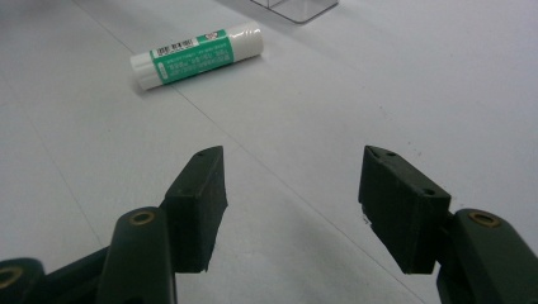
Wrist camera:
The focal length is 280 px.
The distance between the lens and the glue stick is 7.8 inches.
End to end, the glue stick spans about 3.8 inches.
